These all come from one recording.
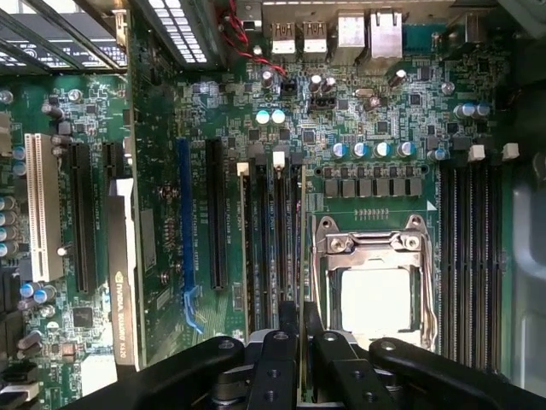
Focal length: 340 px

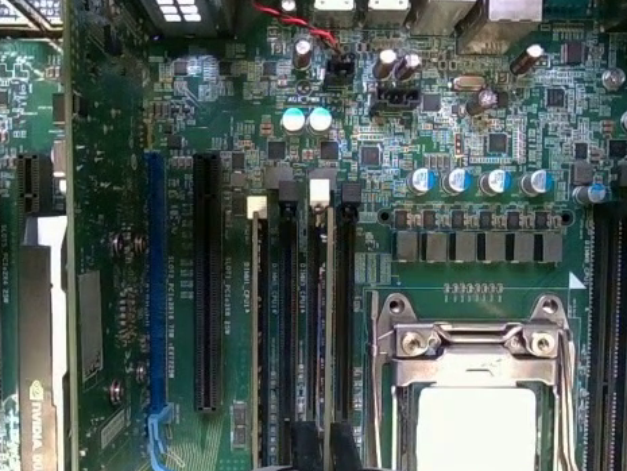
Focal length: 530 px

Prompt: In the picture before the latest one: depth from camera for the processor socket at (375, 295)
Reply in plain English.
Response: The distance from the camera to the processor socket at (375, 295) comes out to 8.0 in.

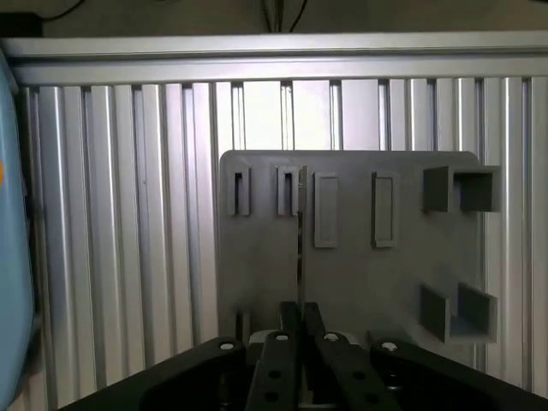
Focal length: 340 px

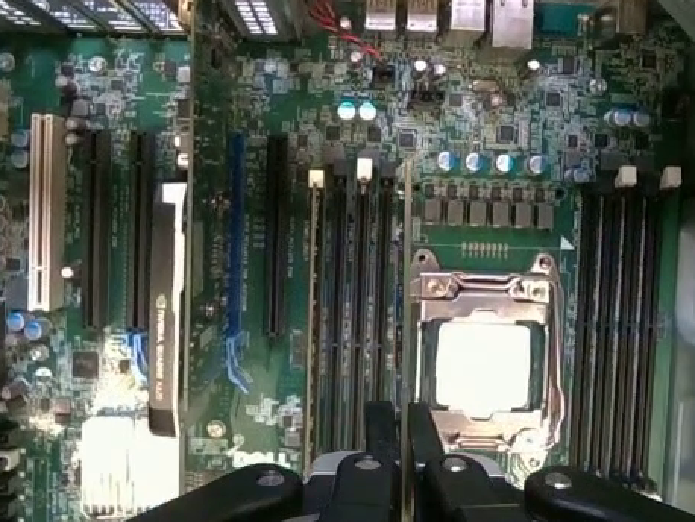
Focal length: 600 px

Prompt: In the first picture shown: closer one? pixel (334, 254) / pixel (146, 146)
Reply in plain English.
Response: From the camera's viewpoint, the closer of pixel (334, 254) and pixel (146, 146) is pixel (146, 146).

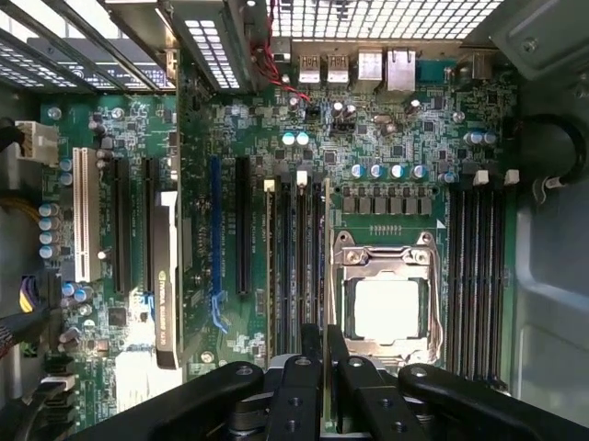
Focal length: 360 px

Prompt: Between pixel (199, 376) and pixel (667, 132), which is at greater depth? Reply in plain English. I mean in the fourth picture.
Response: Given pixel (199, 376) and pixel (667, 132), the farther one from the lens is pixel (667, 132).

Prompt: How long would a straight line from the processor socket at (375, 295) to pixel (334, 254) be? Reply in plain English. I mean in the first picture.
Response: The Euclidean distance from the processor socket at (375, 295) to pixel (334, 254) measures 1.4 in.

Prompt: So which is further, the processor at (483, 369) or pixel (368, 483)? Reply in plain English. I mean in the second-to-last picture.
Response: When the processor at (483, 369) and pixel (368, 483) are compared by camera distance, the farther is the processor at (483, 369).

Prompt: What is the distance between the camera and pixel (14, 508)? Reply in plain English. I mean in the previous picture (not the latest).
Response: Pixel (14, 508) appears at a camera distance of 11.0 in.

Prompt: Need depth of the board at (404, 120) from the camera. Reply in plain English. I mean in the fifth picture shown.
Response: Looking through the camera, the board at (404, 120) is about 9.6 in away.

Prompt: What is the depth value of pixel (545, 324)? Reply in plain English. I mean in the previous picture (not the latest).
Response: Relative to the camera, pixel (545, 324) sits at a depth of 10.8 in.

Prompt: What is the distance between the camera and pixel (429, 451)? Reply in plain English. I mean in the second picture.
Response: The distance between the lens and pixel (429, 451) is 7.3 in.

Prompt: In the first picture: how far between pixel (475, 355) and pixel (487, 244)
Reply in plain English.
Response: Pixel (487, 244) lies at a distance from pixel (475, 355) of about 2.8 in.

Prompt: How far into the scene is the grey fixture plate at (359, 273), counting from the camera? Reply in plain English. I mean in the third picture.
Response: Looking through the camera, the grey fixture plate at (359, 273) is about 10.6 in away.

